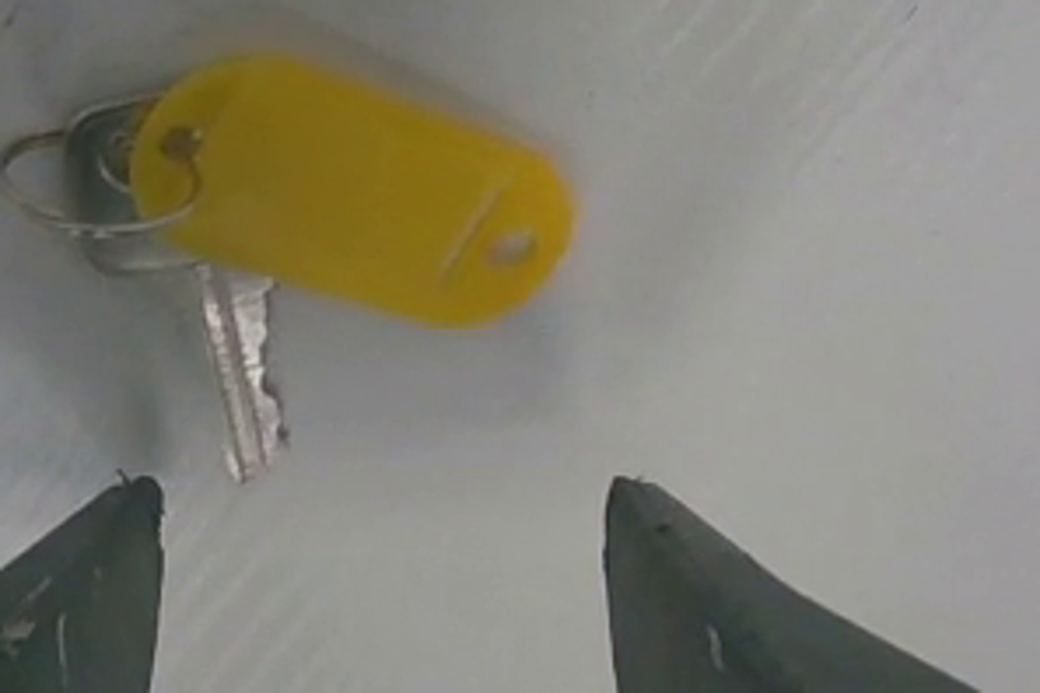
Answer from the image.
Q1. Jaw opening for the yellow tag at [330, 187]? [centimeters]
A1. 2.1 centimetres

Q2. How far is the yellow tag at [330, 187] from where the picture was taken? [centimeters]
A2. 13.1 centimetres

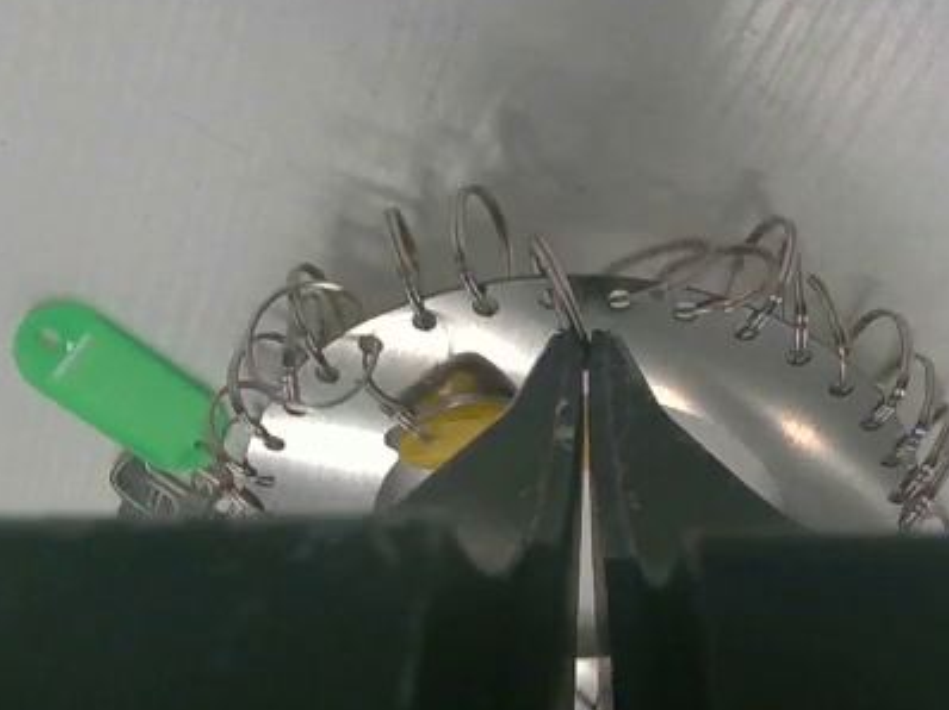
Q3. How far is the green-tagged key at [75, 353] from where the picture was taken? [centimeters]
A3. 19.7 centimetres

